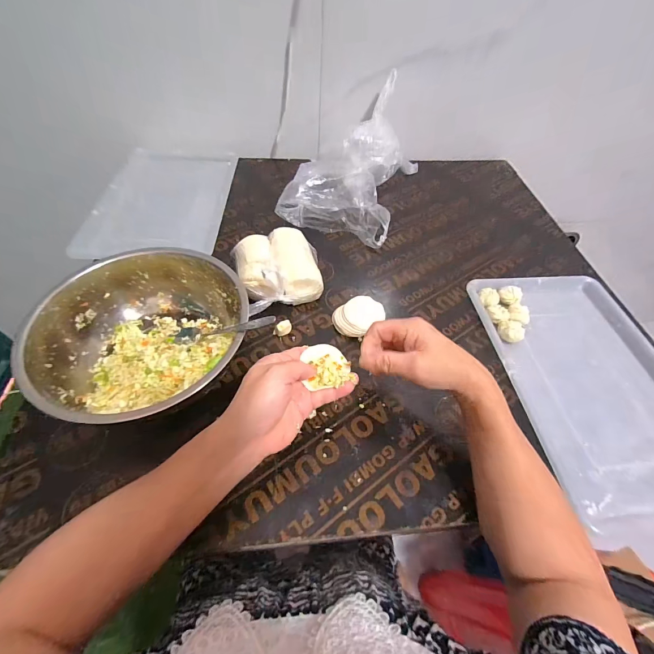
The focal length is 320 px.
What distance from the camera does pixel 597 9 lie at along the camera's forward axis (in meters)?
1.30

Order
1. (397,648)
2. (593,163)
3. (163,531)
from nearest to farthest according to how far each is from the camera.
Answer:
1. (397,648)
2. (163,531)
3. (593,163)

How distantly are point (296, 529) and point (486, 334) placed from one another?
37.6cm

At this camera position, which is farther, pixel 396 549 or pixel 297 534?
pixel 396 549

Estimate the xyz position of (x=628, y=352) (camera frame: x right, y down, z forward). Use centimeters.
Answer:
(45.6, 3.8, 48.7)

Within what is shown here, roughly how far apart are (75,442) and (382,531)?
368mm

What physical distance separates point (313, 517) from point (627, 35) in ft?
6.54

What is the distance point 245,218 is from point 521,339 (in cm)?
53.2

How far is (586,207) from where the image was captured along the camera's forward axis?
1.68 metres

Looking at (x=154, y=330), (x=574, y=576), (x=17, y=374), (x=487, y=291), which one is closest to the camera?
(x=574, y=576)

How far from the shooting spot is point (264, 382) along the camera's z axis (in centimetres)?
29.2

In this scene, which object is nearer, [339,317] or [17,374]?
[17,374]

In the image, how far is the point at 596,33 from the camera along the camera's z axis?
131.5 centimetres

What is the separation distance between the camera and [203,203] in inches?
26.54

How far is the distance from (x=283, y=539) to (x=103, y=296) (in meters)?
0.39

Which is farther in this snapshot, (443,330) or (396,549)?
(396,549)

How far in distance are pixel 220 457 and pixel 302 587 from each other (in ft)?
0.48

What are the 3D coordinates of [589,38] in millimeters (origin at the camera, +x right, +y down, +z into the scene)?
(1107, -1220, 1357)

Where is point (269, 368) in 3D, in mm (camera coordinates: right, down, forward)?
(-53, 39, 299)

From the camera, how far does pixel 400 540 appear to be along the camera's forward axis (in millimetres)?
945

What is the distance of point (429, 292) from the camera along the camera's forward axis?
0.55 m

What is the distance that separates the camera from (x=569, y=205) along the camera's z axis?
1758 mm

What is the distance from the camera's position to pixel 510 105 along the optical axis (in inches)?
70.20
